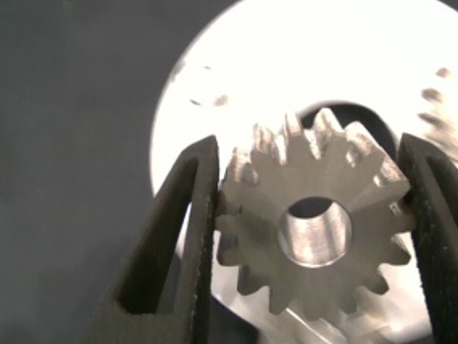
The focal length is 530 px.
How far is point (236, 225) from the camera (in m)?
0.106
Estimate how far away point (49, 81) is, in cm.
21.4
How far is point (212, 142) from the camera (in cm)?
11.5
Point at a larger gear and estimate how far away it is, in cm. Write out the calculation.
Pixel: (307, 194)
Edge pixels: (310, 130), (319, 317)
Apparent span = sqrt((319 - 310)**2 + (317 - 130)**2) = 187 px
Real span ~ 4.0 cm
Distance from the camera = focal length * real span / apparent span = 530 * 4.0 / 187 = 11.3 cm
